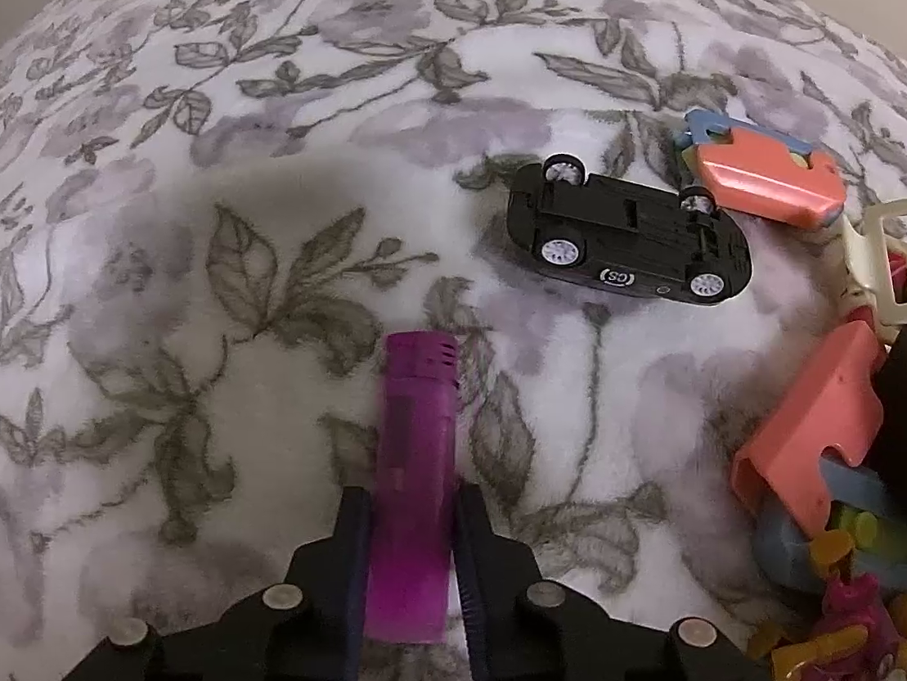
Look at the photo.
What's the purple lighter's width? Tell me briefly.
The true width of the purple lighter is 2 cm.
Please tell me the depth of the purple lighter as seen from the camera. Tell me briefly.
The purple lighter appears at a camera distance of 13 cm.
